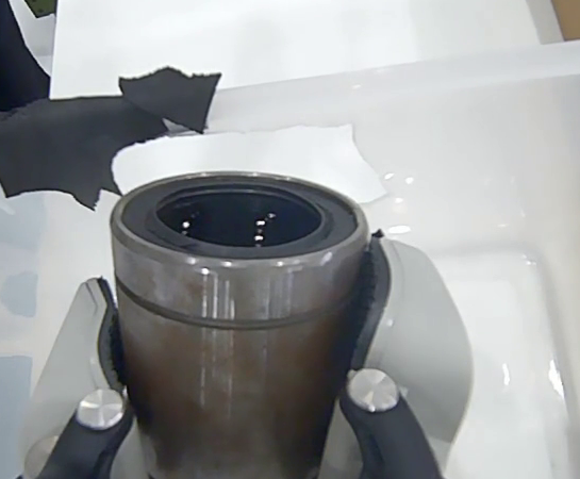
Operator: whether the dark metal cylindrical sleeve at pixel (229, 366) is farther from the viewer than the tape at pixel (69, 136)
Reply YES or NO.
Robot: NO
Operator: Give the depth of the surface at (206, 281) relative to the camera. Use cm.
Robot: 8.4 centimetres
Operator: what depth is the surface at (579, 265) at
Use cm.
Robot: 17.9 centimetres
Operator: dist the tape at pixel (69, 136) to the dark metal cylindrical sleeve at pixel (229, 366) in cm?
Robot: 6.9 centimetres
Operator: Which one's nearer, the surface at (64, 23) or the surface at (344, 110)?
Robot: the surface at (344, 110)
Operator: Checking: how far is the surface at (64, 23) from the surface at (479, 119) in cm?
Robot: 23.9 centimetres
